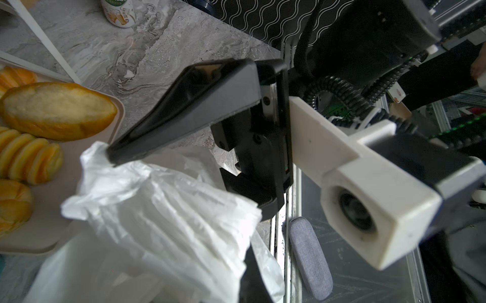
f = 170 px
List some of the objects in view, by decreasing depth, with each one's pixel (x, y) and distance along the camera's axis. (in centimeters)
- gray eraser: [313, 266]; 38.4 cm
- oval bread loaf: [61, 111]; 27.4 cm

